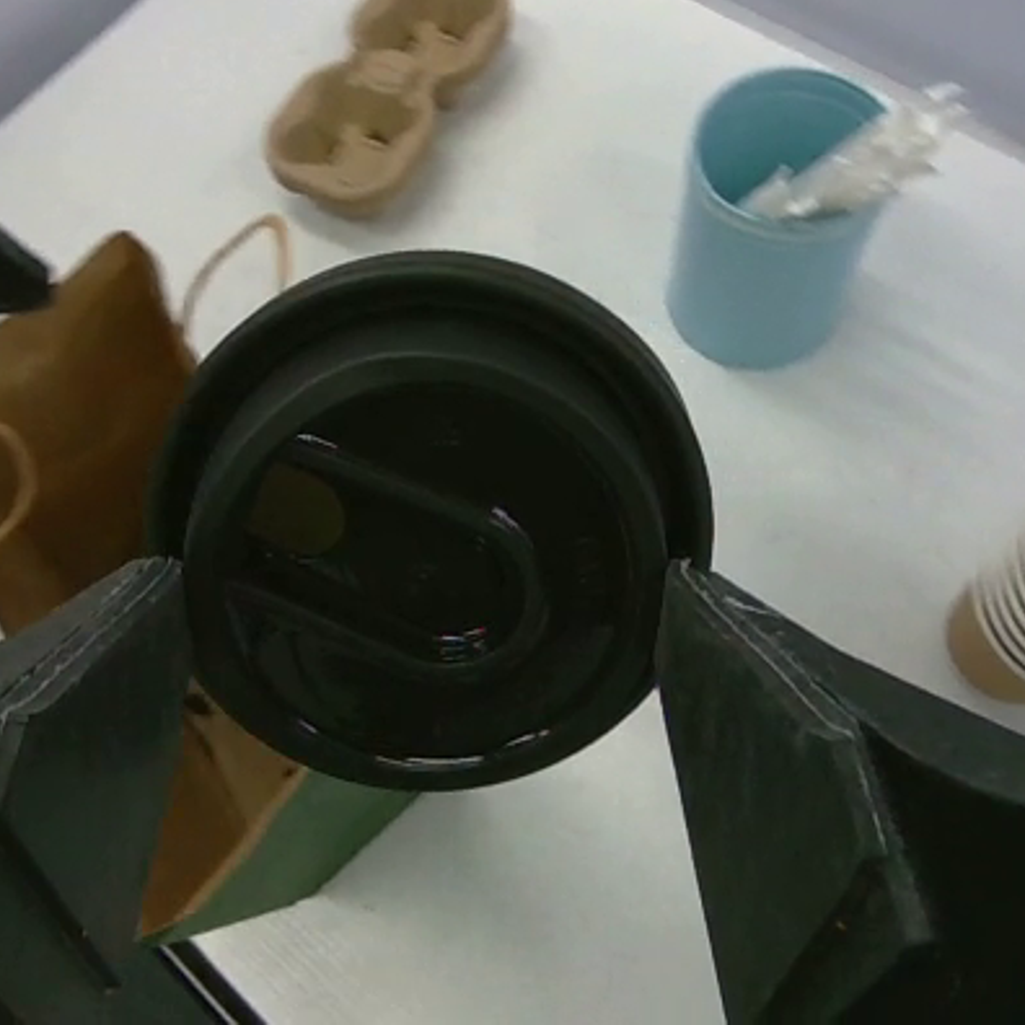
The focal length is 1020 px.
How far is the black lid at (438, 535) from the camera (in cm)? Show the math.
Physical size ≈ 8.2 cm
Endpoints: (355, 262), (513, 777)
Size in the image = √((513 - 355)² + (777 - 262)²) = 539 px
Distance from the camera = focal length · physical size / size in the image = 1020 · 8.2 / 539 = 15.5 cm
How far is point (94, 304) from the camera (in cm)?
39.8
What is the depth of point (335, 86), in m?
0.714
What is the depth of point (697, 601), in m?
0.120
